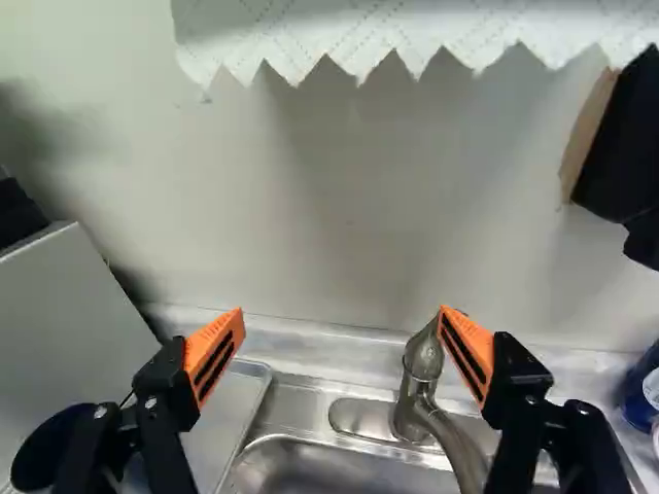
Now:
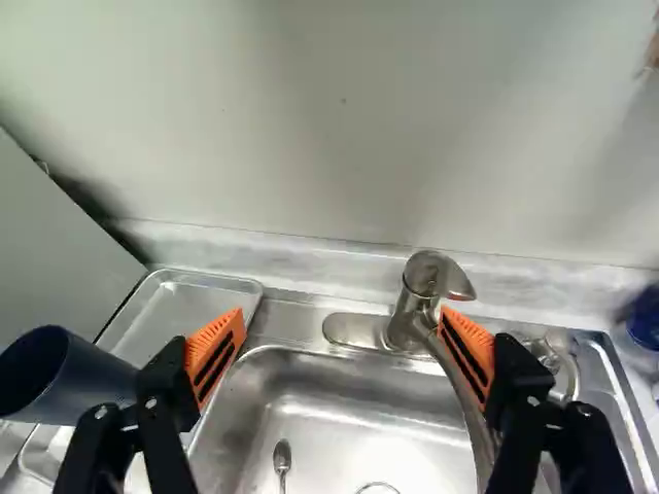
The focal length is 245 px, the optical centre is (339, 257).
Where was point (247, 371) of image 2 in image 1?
[250, 463]
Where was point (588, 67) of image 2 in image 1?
[520, 207]
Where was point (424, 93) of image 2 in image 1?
[408, 221]
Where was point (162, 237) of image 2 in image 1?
[184, 319]
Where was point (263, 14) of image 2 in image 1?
[299, 176]
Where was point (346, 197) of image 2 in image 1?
[352, 289]
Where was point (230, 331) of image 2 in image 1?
on the gripper
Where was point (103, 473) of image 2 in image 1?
on the gripper
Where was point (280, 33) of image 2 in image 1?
[310, 186]
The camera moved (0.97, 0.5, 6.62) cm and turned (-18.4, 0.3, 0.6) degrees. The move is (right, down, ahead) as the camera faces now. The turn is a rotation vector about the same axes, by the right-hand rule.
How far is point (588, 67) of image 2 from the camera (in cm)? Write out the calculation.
Same point in image 1: (520, 207)
Lens distortion: too large to triangulate
Estimated depth ~ 18.5 cm
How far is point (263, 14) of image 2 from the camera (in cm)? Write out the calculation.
Same point in image 1: (299, 176)
Lens distortion: too large to triangulate
Estimated depth ~ 19.8 cm
